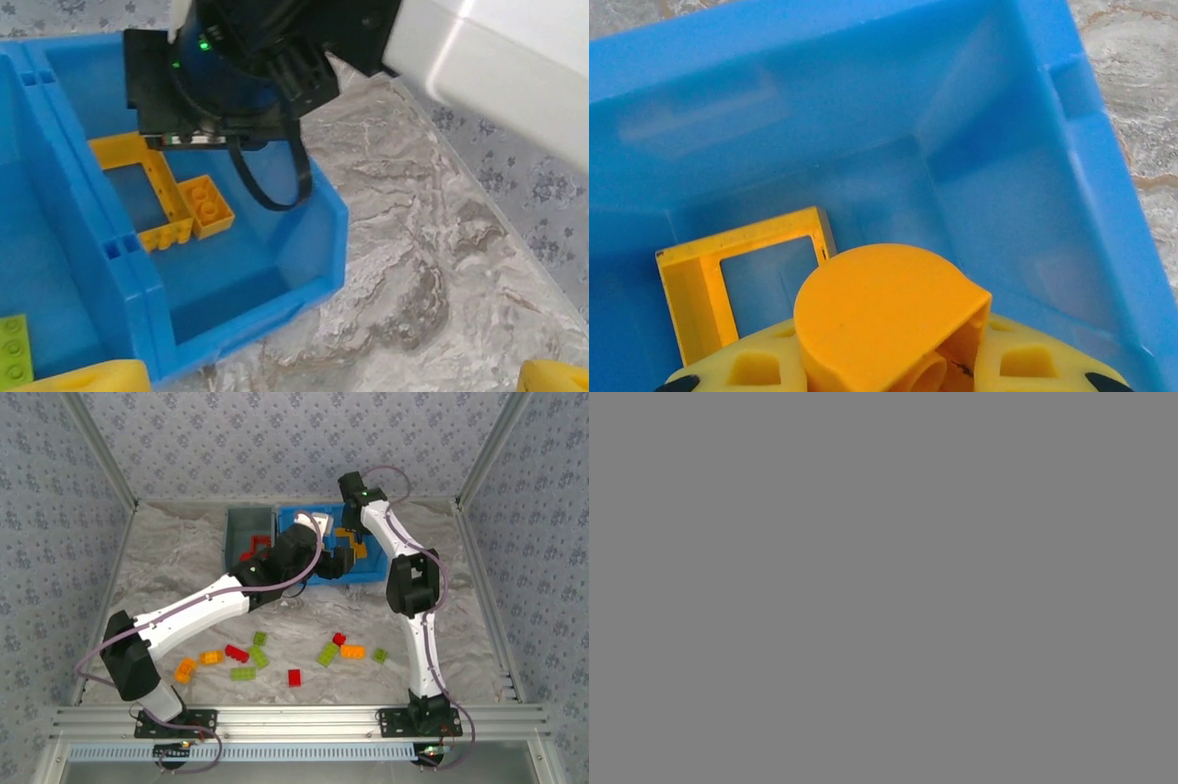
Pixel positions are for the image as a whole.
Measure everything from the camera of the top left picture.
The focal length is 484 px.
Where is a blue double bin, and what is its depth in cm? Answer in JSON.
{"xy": [259, 280], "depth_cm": 41.2}
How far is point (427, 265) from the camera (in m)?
0.50
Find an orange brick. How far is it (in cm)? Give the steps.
Pixel: (207, 207)
Edges: (198, 177), (216, 232)
Size in pixels = √((216 - 198)² + (232 - 177)²) = 58 px
Real size ≈ 5.2 cm
Depth = focal length × real size / size in pixels = 484 × 5.2 / 58 = 43.4 cm
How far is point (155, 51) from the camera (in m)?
0.27
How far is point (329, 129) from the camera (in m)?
0.56
